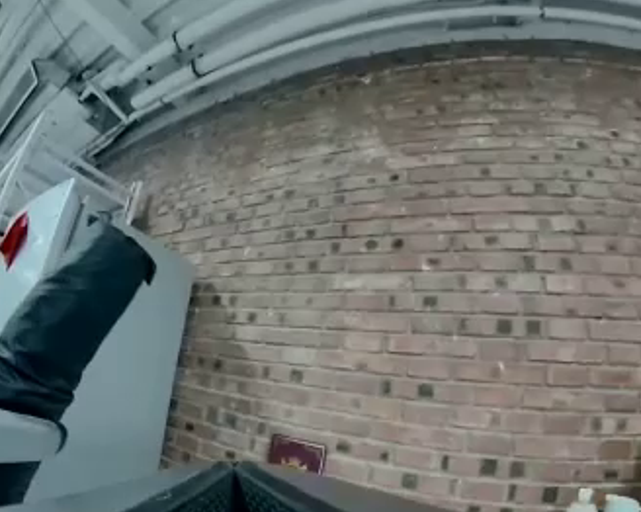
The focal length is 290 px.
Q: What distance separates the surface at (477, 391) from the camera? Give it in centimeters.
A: Maybe 70.0 centimeters.
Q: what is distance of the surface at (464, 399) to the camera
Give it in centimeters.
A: Estimated at 70.1 centimeters.
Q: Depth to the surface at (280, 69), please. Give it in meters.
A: Approximately 1.479 meters.
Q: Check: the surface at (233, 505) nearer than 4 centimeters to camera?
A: nope
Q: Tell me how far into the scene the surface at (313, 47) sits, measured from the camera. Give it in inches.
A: About 55.0 inches from the camera.
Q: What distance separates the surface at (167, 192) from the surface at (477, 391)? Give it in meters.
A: The distance is about 1.535 meters.
